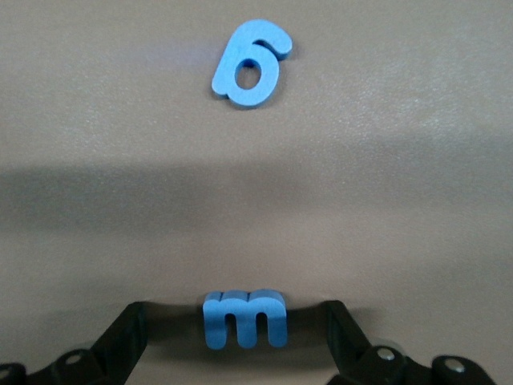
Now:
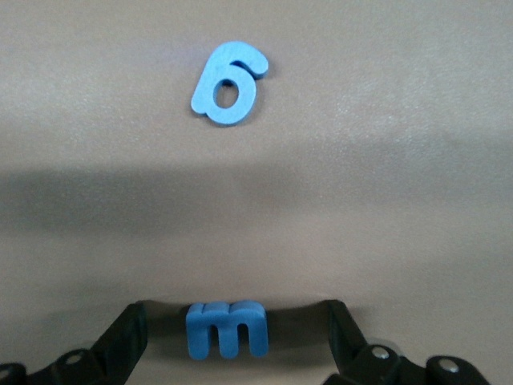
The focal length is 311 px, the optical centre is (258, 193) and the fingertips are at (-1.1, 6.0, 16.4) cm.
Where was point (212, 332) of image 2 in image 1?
[230, 321]
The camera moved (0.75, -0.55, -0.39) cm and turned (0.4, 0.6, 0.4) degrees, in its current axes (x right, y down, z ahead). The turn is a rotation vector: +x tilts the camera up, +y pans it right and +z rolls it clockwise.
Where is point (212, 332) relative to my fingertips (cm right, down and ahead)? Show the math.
Same point in image 1: (230, 321)
Lens distortion: small
Without the rotation = (230, 321) rotated by (-0.4, -0.6, -0.4) degrees = (228, 324)
Parallax in x = 228 - 212 = 16 px
Pixels from centre = 228 - 258 = -30 px
Depth = (focal length * move right - pixels from centre * move ahead) / parallax = (311 * 0.75 - (-30) * (-0.39)) / 16 = (233.25 - 11.7) / 16 = 221.55 / 16 = 13.8 cm
Right of the camera = (x - centre x) * depth / focal length = (212 - 258) * 13.8 / 311 = -2.0 cm
Down from the camera = (y - centre y) * depth / focal length = (332 - 193) * 13.8 / 311 = 6.2 cm
Offset = (right, down, depth) - fingertips = (-2.0, 6.2, 13.8) - (-1.1, 6.0, 16.4) = (-0.9, 0.2, -2.6) cm
Is that point where the fingertips would close? maybe
